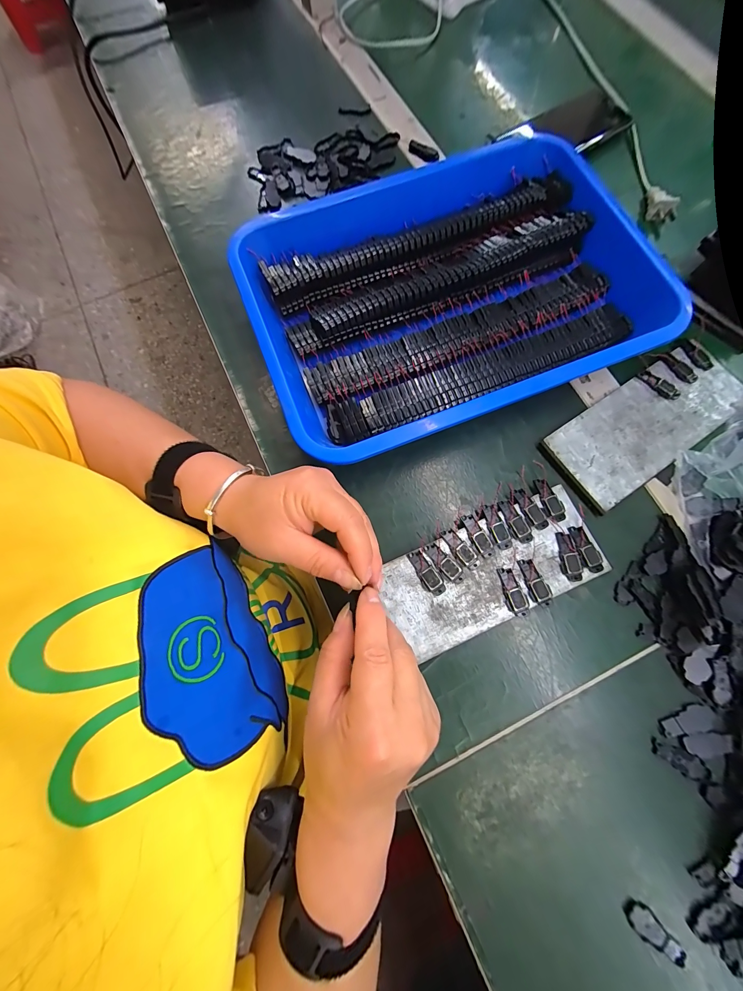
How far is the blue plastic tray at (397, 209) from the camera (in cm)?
31.3
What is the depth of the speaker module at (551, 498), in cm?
27.8
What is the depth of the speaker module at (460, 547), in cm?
26.8
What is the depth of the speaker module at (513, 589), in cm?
26.1
